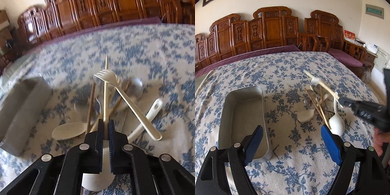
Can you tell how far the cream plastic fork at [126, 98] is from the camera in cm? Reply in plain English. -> The z-distance from the camera to the cream plastic fork at [126, 98] is 16 cm.
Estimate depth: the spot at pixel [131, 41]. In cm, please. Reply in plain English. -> Judging by eye, the spot at pixel [131, 41] is 39 cm from the camera.
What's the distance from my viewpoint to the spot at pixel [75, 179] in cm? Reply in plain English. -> The z-distance from the camera to the spot at pixel [75, 179] is 5 cm.
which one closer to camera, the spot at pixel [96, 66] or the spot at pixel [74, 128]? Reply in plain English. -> Weighing the spot at pixel [96, 66] against the spot at pixel [74, 128] for camera distance, the nearer is the spot at pixel [74, 128].
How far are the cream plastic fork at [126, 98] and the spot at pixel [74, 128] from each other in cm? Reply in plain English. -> The actual distance between the cream plastic fork at [126, 98] and the spot at pixel [74, 128] is close to 11 cm.
